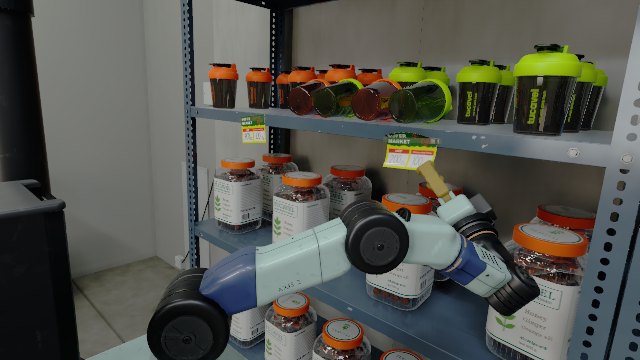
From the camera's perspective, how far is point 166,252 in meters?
2.999

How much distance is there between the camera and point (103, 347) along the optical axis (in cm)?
198.9

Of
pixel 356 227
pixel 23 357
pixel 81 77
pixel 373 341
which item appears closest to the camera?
pixel 23 357

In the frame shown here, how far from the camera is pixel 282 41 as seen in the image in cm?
147.6

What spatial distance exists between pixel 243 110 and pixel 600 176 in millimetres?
944

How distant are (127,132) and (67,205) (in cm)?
64.7

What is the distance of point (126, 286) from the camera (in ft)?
8.590

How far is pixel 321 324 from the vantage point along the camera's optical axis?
1471mm

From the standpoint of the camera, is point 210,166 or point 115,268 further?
point 115,268

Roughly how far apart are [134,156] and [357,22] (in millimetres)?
2230

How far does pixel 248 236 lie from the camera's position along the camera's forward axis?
124.7 cm

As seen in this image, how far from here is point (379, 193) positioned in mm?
1329

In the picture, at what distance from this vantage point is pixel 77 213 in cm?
264.9

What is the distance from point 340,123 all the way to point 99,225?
2.613m

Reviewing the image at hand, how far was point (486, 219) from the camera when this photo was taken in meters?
0.533

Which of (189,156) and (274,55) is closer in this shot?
(189,156)

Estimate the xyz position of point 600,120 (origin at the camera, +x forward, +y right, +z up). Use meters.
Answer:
(0.877, 0.655, 0.139)

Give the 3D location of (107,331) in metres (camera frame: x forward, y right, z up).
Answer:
(2.122, -1.201, -0.856)

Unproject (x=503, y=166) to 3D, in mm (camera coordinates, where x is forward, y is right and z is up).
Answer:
(1036, 506, 37)

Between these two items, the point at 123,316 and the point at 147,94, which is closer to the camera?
the point at 123,316

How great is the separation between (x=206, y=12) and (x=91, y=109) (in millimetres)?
1121

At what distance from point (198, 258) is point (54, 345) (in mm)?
1162

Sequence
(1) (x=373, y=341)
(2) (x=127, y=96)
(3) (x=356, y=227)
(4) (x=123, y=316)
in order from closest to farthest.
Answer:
(3) (x=356, y=227) < (1) (x=373, y=341) < (4) (x=123, y=316) < (2) (x=127, y=96)
